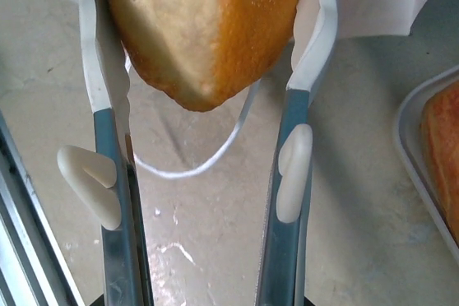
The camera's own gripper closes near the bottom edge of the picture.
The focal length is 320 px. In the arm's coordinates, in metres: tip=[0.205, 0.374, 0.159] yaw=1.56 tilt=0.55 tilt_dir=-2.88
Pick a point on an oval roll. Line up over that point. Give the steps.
Oval roll: pixel (204, 49)
Where the gripper would land: (234, 247)
Error right in the picture ≈ -0.001 m
Error up in the picture ≈ 0.085 m
Picture right, in the arm's axes = (cos(yaw), sin(yaw)) = (cos(1.56), sin(1.56)) = (0.011, 1.000)
Picture up, in the arm's axes = (-sin(yaw), cos(yaw)) = (-1.000, 0.011)
Move = error right × picture right + error up × picture up = -0.001 × (0.011, 1.000) + 0.085 × (-1.000, 0.011) = (-0.085, 0.000) m
Goal = tip + move = (0.205, 0.374) + (-0.085, 0.000) = (0.120, 0.374) m
Distance to move = √((-0.085)² + 0.000²) = 0.085 m
Lined up to begin with (within 0.02 m)? 0.085 ≥ 0.02, so no
